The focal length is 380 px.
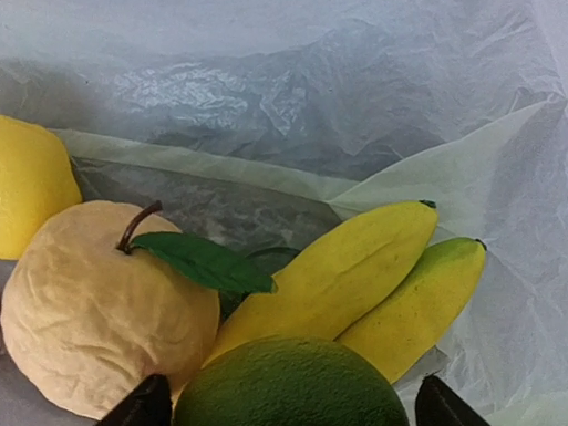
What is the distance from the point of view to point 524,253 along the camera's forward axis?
16.8 centimetres

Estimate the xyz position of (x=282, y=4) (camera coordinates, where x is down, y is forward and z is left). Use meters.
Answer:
(-0.093, 0.153, 0.001)

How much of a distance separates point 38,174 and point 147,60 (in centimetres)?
7.1

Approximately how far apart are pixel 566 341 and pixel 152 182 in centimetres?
24.1

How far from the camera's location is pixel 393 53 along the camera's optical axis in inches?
6.21

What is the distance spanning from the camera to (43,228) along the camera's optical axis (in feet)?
0.338

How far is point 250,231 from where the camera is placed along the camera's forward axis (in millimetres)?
159

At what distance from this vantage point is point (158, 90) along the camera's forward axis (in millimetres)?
153

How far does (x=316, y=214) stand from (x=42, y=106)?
138mm

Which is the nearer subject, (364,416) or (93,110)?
(364,416)

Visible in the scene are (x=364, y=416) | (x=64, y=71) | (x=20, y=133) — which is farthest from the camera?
(x=64, y=71)

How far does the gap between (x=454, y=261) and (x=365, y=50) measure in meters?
0.099

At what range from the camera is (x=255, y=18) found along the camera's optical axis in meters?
0.153

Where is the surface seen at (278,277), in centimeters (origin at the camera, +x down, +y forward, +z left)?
(2.2, 13.1, 0.2)

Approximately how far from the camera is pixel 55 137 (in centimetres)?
12.5

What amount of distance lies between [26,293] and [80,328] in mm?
21

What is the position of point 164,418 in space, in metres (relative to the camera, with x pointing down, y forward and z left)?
(0.052, 0.084, 0.031)

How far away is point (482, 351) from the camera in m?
0.169

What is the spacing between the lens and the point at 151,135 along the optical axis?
154 mm

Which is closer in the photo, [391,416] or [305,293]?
[391,416]

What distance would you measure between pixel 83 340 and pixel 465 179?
0.166 metres

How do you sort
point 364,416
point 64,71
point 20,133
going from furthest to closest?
point 64,71
point 20,133
point 364,416
